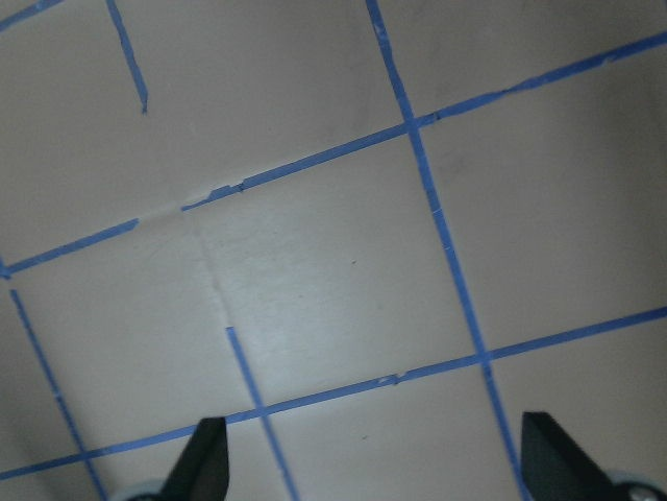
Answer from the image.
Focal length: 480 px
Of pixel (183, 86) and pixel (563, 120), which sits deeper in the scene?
pixel (183, 86)

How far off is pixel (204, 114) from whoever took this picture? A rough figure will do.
49 cm

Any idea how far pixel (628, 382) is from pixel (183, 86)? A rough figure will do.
52 cm

